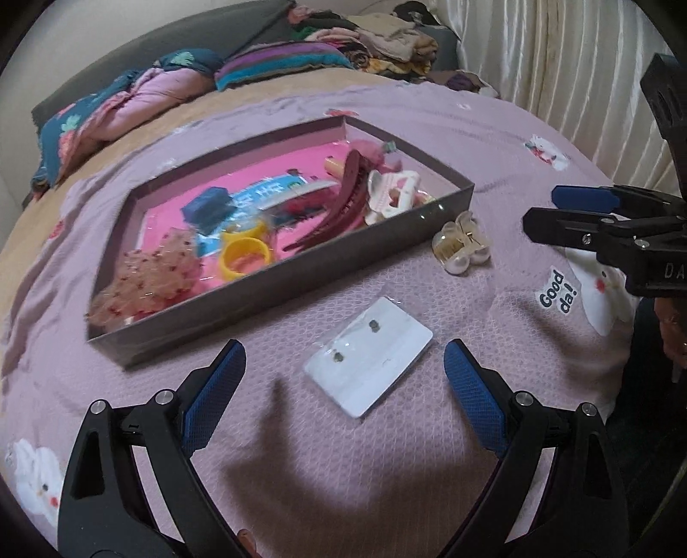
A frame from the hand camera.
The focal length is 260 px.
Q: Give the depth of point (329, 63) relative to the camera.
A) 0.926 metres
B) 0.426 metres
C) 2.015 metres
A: A
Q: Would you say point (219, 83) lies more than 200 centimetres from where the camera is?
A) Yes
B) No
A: B
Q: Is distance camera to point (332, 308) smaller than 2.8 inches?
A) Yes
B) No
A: B
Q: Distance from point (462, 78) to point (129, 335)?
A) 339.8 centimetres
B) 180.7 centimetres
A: B
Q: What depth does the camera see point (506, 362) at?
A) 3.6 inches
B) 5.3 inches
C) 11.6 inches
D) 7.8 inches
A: B
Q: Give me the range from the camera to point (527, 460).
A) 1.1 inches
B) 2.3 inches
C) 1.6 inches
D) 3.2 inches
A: C
